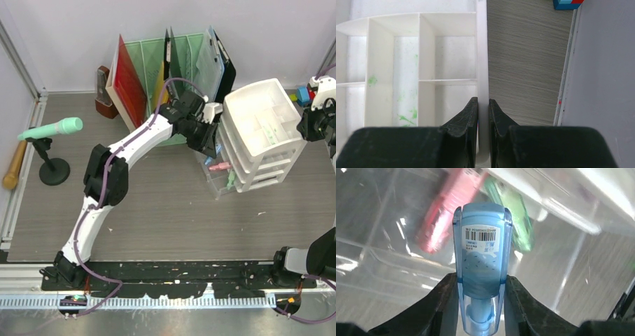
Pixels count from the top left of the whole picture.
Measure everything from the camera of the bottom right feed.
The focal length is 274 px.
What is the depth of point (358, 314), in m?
0.21
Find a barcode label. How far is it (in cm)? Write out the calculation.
Pixel: (481, 237)
Edges: (462, 239), (499, 241)
Span in the image = sqrt((499 - 462)**2 + (241 - 239)**2) = 37 px
True span ~ 1.7 cm
Distance = focal length * true span / span in the image = 274 * 1.7 / 37 = 12.6 cm
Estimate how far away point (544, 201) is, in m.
0.19
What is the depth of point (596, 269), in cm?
36.6
